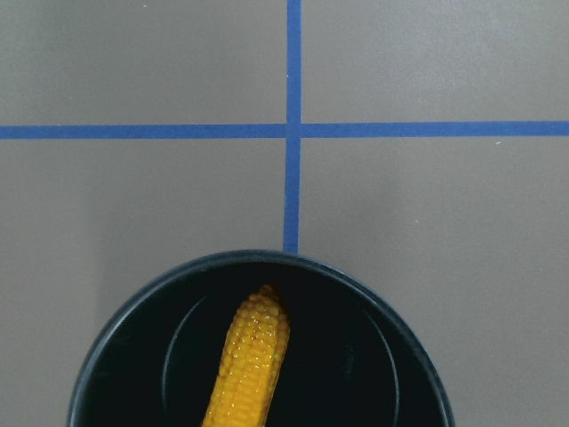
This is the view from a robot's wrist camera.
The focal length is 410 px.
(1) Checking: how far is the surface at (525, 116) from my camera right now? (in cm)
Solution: About 26.7cm
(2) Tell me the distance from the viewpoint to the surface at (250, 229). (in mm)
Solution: About 278mm
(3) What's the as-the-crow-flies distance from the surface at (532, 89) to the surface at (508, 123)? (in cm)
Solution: About 2.7cm
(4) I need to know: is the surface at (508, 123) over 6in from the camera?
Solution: Yes
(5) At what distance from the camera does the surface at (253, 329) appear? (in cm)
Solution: About 23.4cm
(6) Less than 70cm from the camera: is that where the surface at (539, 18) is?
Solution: Yes
